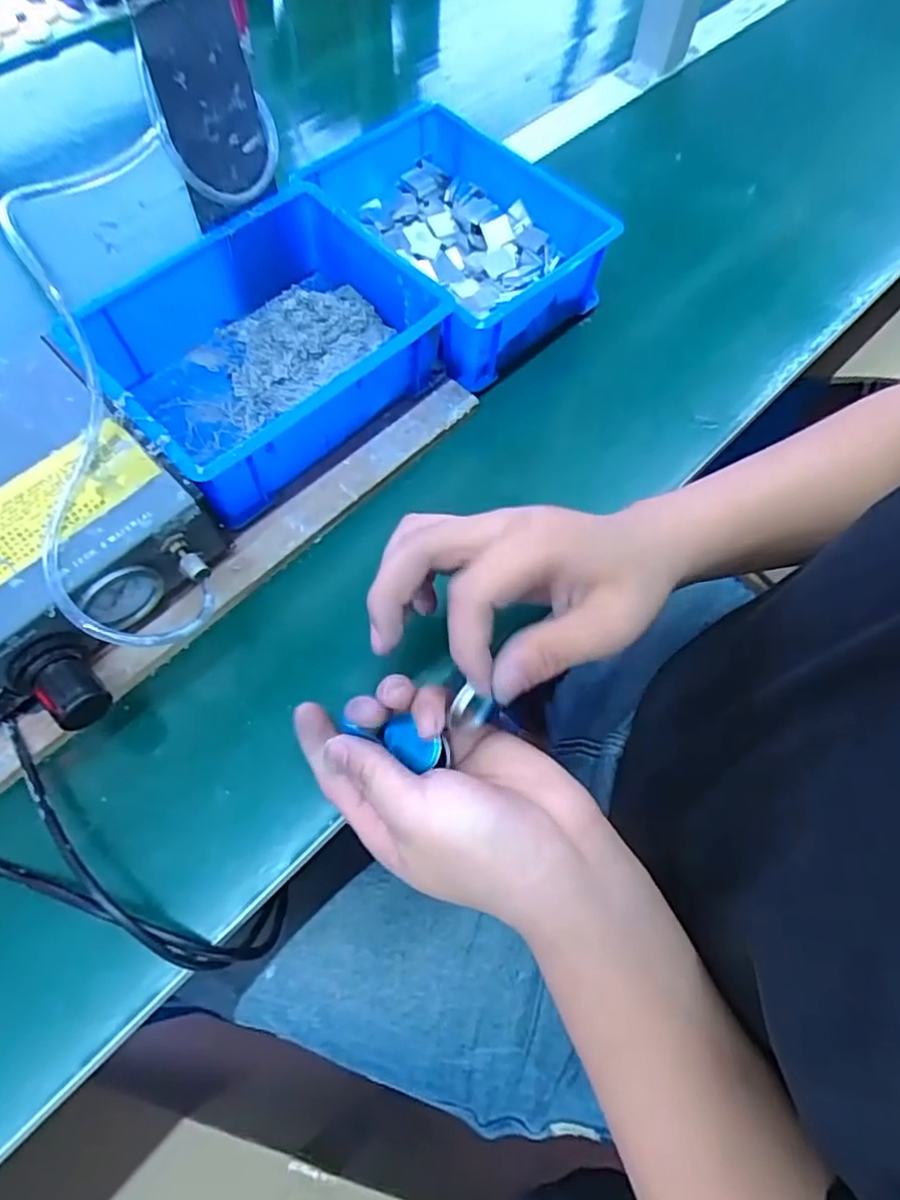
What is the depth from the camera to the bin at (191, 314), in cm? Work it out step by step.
Edges: (143, 437), (388, 250)
Actual size parallel to the image plane ≈ 19.8 cm
Size in pixels = √((388 - 143)² + (437 - 250)²) = 308 px
Focal length ≈ 620 px
Distance = focal length · actual size / size in pixels = 620 · 19.8 / 308 = 39.9 cm
